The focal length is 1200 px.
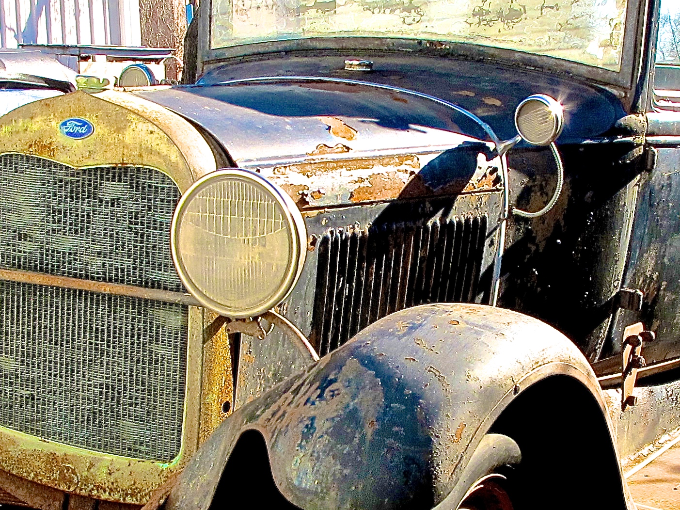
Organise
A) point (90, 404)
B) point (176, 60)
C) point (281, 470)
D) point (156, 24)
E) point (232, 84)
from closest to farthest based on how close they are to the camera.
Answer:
point (281, 470) → point (90, 404) → point (232, 84) → point (176, 60) → point (156, 24)

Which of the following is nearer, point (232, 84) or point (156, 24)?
point (232, 84)

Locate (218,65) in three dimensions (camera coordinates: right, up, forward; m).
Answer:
(-0.38, 0.59, 3.73)

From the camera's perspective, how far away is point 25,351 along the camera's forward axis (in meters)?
2.58

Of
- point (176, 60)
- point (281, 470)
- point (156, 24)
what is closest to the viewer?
point (281, 470)

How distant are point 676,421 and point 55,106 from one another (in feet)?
7.99

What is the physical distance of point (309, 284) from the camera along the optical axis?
257cm

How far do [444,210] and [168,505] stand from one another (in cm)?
105

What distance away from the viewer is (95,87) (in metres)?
2.53

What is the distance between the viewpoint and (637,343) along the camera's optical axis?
3.67m

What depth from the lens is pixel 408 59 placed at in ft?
11.4

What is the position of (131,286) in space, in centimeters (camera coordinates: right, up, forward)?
(-42, -6, 241)

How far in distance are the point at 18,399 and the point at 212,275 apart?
64 centimetres

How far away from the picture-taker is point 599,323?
3503 millimetres

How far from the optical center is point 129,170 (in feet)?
7.99

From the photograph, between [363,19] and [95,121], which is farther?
[363,19]

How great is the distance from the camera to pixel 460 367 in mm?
2226

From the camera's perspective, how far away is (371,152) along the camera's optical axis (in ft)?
9.09

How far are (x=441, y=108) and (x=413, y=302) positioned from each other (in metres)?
0.55

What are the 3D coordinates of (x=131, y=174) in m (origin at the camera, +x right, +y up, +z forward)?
(-0.43, 0.17, 2.43)

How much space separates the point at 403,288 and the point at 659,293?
121cm

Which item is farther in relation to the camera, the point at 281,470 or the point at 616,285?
the point at 616,285

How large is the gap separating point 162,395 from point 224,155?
1.68ft
